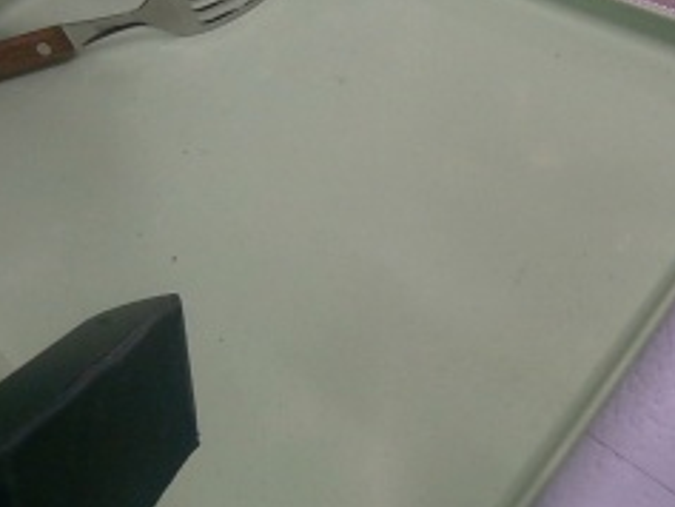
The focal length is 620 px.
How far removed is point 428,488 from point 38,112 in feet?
0.839

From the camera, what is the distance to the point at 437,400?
184 mm

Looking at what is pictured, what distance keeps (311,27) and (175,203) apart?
0.110 m

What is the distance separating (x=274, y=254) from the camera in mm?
232

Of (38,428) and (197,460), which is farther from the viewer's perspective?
(197,460)

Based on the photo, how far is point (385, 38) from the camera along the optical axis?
28.3 cm

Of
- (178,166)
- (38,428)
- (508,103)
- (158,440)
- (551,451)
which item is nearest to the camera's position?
(38,428)

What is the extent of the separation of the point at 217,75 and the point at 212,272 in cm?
10.9

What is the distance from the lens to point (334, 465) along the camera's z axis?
18.2 cm

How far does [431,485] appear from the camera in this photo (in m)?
0.170

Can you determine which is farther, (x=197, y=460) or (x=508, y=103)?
(x=508, y=103)

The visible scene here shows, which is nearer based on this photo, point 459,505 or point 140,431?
point 140,431

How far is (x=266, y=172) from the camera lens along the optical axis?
10.09 inches

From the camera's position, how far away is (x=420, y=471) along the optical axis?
0.173 m

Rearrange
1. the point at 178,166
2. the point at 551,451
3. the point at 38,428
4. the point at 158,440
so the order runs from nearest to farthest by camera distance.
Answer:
the point at 38,428 → the point at 158,440 → the point at 551,451 → the point at 178,166

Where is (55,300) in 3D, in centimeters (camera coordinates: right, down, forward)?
(-10.2, 1.8, 24.8)

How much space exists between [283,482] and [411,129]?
141 mm

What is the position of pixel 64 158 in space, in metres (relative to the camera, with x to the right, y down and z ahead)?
(-0.116, -0.041, 0.293)

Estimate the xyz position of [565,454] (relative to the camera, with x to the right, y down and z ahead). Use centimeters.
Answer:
(6.1, 5.4, 15.8)

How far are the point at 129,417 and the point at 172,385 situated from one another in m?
0.011

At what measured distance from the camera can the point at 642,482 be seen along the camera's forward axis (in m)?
0.156

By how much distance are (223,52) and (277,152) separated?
0.250 feet

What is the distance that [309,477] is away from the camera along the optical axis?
0.182 meters
